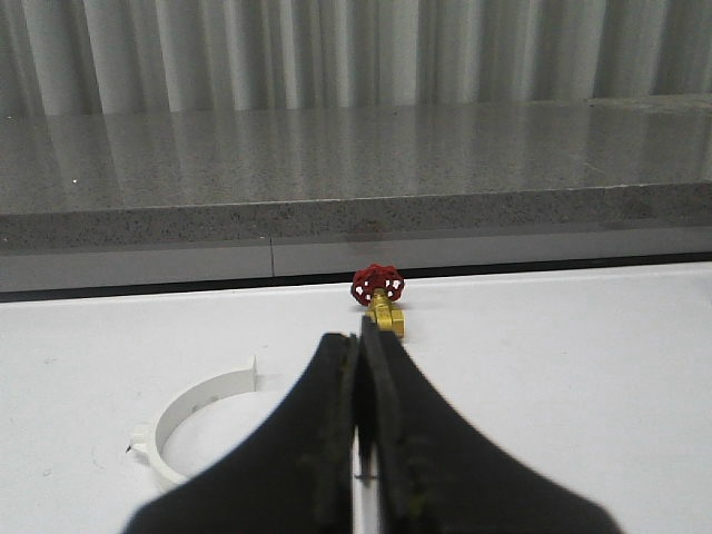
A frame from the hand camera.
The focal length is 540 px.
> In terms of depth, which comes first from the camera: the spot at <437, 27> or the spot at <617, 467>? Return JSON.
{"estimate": "spot at <617, 467>"}
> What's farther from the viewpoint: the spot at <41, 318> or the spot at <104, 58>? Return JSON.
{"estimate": "spot at <104, 58>"}
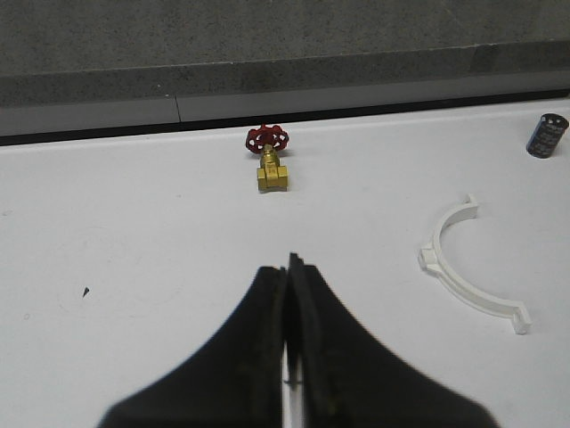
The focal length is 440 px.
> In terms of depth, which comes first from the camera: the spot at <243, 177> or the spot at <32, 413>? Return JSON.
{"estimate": "spot at <32, 413>"}
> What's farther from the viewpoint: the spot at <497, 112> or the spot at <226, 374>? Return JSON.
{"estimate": "spot at <497, 112>"}
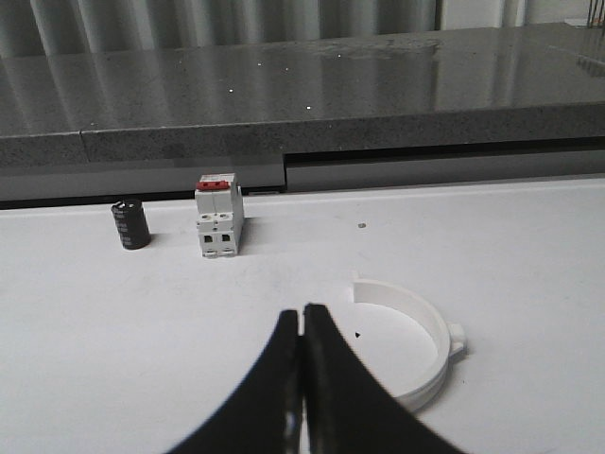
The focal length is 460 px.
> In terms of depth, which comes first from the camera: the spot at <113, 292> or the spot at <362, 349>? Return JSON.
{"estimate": "spot at <362, 349>"}
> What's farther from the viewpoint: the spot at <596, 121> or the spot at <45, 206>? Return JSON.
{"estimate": "spot at <45, 206>"}
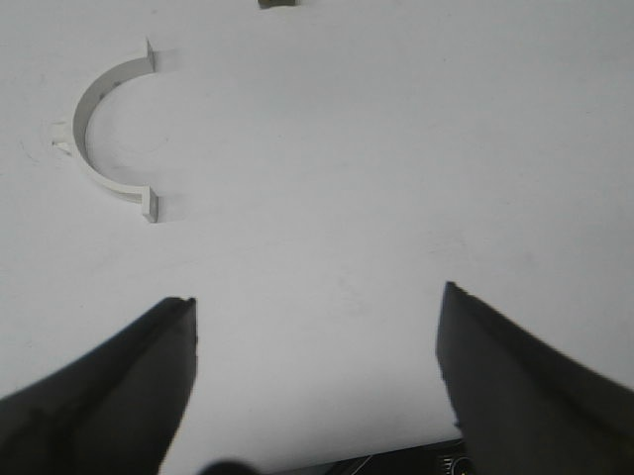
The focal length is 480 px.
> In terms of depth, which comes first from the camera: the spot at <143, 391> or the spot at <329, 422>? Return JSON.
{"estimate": "spot at <143, 391>"}
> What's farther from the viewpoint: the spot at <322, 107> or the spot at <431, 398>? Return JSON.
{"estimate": "spot at <322, 107>"}
